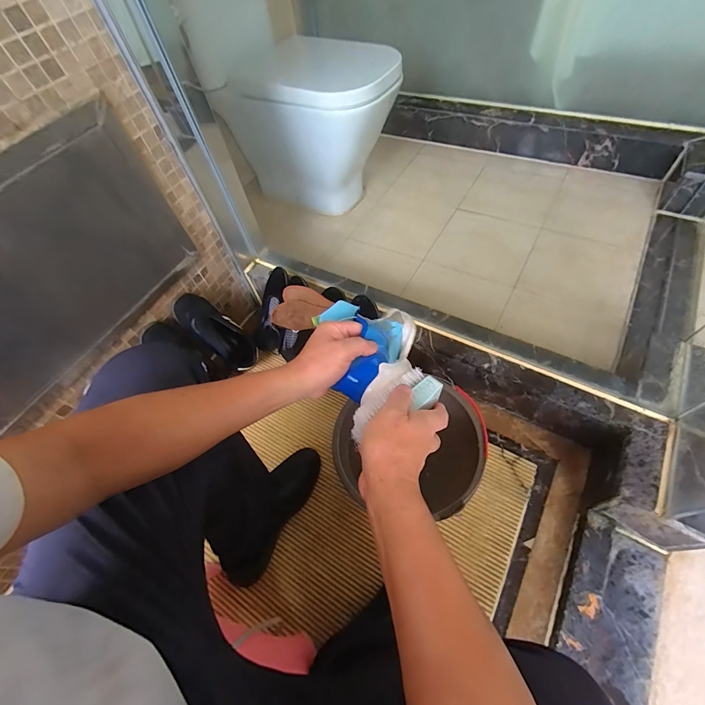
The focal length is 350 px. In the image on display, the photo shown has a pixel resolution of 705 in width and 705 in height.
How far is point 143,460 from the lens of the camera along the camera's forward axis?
1.158ft

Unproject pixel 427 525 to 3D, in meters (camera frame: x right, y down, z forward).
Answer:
(0.059, 0.138, 0.275)

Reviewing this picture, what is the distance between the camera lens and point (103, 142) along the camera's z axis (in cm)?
63.7

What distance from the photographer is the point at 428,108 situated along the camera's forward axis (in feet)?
4.927

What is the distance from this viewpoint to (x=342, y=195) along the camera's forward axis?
1319 millimetres

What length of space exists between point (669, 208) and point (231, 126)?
1.474 m

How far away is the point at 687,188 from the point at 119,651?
5.546ft

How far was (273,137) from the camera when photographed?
45.55 inches

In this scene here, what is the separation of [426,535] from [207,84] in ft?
4.780

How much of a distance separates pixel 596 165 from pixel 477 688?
1698 mm

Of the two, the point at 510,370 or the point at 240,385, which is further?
the point at 510,370

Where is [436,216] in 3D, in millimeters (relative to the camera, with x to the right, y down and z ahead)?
(307, -499, 1269)

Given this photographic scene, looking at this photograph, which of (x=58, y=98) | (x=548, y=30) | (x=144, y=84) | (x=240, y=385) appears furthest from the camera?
(x=548, y=30)

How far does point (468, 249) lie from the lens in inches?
45.58

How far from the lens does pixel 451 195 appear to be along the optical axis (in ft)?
4.395

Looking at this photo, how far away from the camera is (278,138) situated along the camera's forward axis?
1.155m

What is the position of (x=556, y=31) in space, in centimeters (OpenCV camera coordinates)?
(72.1, -113.4, 122.1)

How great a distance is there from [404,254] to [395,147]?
733 millimetres

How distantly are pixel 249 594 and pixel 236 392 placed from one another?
0.520 meters

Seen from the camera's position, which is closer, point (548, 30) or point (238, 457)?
point (238, 457)

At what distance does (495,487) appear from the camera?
0.738 m

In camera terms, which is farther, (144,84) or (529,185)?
(529,185)

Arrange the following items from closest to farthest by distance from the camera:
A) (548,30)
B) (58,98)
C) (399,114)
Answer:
(58,98) → (548,30) → (399,114)
